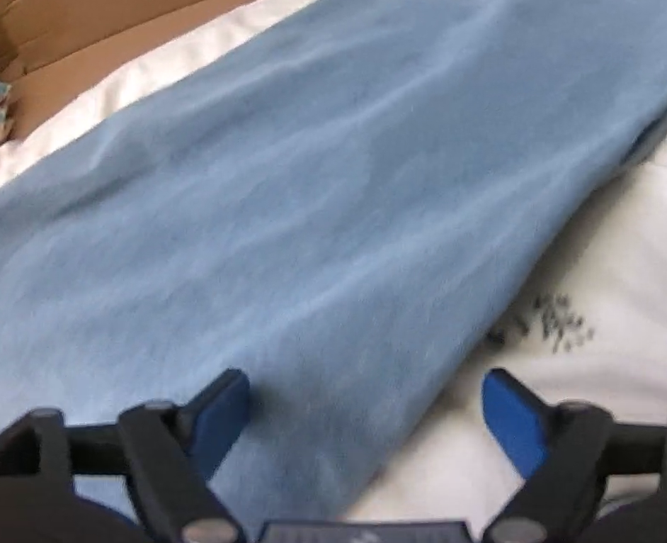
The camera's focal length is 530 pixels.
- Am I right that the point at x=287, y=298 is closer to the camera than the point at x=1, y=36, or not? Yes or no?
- yes
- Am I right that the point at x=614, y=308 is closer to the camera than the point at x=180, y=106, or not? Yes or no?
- yes
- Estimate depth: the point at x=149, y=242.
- 196 mm
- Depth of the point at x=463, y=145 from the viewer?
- 197 mm
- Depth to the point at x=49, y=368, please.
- 174 mm
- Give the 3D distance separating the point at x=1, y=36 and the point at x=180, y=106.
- 294 mm
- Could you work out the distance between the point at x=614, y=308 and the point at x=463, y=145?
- 83 mm
